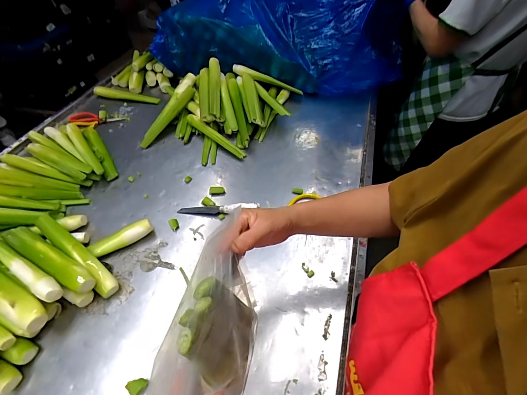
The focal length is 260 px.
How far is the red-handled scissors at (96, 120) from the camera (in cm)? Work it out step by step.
Edges: (68, 117), (129, 119)
Physical size across the line of sight ~ 21.8 cm
Apparent size = sqrt((129 - 68)**2 + (119 - 117)**2) = 61 px
Distance = focal length * physical size / apparent size = 260 * 21.8 / 61 = 92.9 cm
